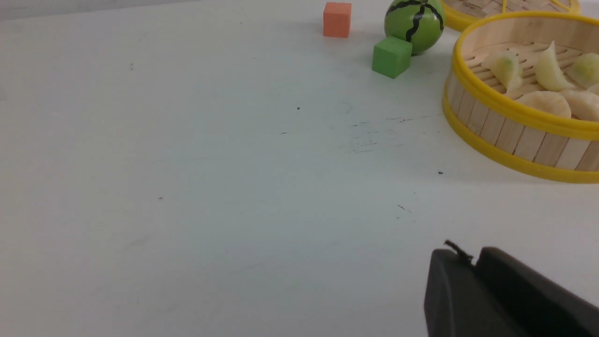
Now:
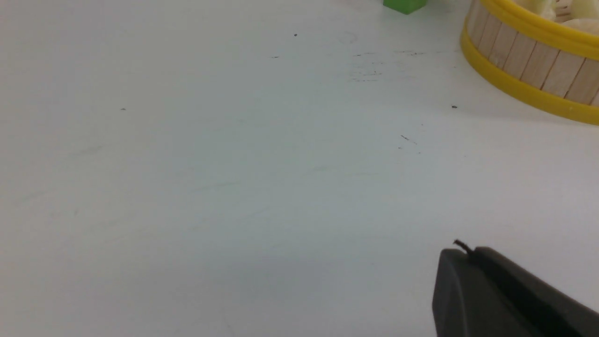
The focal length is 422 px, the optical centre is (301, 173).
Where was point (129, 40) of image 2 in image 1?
[155, 125]
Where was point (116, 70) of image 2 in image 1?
[149, 158]
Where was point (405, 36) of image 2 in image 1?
[393, 102]
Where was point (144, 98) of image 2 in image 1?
[177, 185]
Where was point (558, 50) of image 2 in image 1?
[524, 126]
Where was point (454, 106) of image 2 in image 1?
[440, 172]
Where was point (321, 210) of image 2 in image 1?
[338, 283]
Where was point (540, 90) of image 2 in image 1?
[512, 154]
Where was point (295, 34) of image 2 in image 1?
[298, 107]
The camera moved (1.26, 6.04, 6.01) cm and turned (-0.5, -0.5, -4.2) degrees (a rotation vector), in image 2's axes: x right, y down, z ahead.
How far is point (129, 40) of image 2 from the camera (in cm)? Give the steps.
Same point in image 1: (155, 125)
Lens distortion: small
Without the rotation = (155, 125) rotated by (0.5, 0.5, 4.2) degrees = (163, 111)
Shift in y = 111 - 40 = 71 px
Pixels from centre = 111 - 173 = -62 px
Depth = (focal length * move down - pixels from centre * move ahead) / shift = (422 * 6.04 - (-62) * 6.01) / 71 = (2548.88 - (-372.62)) / 71 = 2921.5 / 71 = 41.1 cm
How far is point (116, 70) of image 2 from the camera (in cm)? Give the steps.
Same point in image 1: (149, 158)
Lens distortion: small
Without the rotation = (149, 158) rotated by (0.5, 0.5, 4.2) degrees = (155, 143)
Shift in y = 143 - 70 = 73 px
Pixels from centre = 143 - 173 = -30 px
Depth = (focal length * move down - pixels from centre * move ahead) / shift = (422 * 6.04 - (-30) * 6.01) / 73 = (2548.88 - (-180.3)) / 73 = 2729.18 / 73 = 37.4 cm
